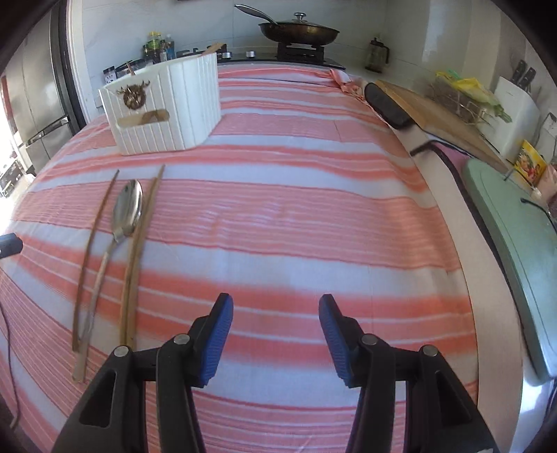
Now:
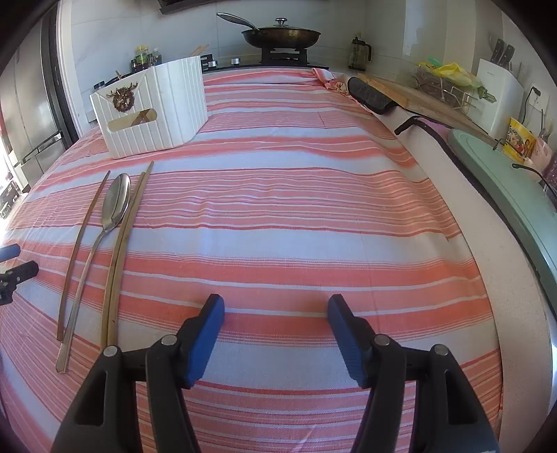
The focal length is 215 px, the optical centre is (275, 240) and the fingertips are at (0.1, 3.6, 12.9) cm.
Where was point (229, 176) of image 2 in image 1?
[244, 191]
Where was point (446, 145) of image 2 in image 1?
[459, 178]
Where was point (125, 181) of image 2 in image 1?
[136, 188]
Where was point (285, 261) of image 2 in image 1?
[296, 290]
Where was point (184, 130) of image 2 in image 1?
[197, 133]
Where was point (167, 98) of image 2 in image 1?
[181, 100]
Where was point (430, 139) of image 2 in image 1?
[445, 168]
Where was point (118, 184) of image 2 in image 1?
[129, 190]
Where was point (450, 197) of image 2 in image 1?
[455, 230]
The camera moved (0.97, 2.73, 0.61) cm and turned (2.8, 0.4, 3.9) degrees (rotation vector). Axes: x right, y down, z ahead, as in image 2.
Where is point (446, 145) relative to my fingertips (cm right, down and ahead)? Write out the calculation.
Same point in image 1: (459, 178)
Lens distortion: too large to triangulate
Depth by eye ~ 14.2 cm
Right of the camera ~ 16.7 cm
Down from the camera ~ -9.2 cm
From the fingertips = (right, down, depth) - fingertips = (16.7, -9.2, 14.2) - (0.1, 3.6, 12.9) = (16.6, -12.8, 1.3) cm
Between the fingers? no
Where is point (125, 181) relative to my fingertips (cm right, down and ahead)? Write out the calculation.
Same point in image 1: (136, 188)
Lens distortion: too large to triangulate
Depth by eye ~ 17.6 cm
Right of the camera ~ -15.5 cm
Down from the camera ~ -6.2 cm
From the fingertips = (right, down, depth) - fingertips = (-15.5, -6.2, 17.6) - (0.1, 3.6, 12.9) = (-15.6, -9.8, 4.7) cm
Between the fingers? no
